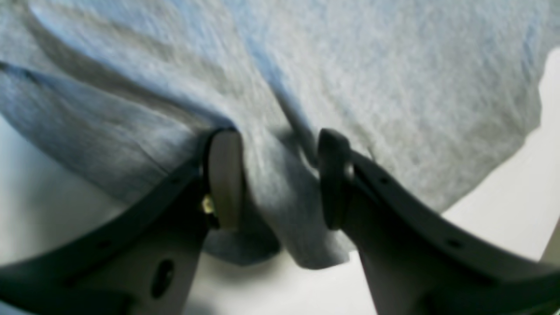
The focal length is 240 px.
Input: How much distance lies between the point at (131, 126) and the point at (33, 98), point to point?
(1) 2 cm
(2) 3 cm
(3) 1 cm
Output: 2
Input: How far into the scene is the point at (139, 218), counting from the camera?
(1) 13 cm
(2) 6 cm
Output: 2
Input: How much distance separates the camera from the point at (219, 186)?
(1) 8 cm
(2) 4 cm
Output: 1
